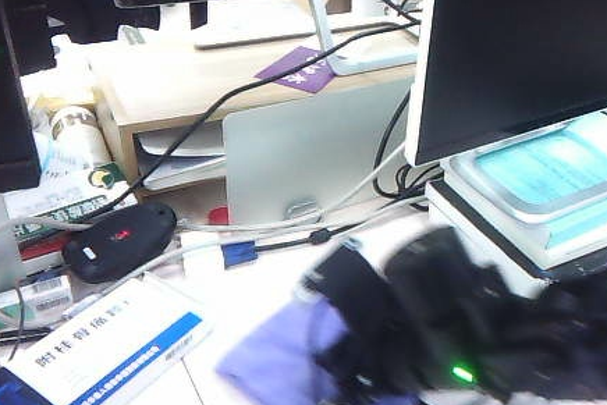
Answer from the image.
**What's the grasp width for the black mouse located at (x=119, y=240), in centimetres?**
6.6

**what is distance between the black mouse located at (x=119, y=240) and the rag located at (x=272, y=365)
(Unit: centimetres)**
21.1

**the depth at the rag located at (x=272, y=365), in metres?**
0.577

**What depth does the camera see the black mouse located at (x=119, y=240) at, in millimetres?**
645

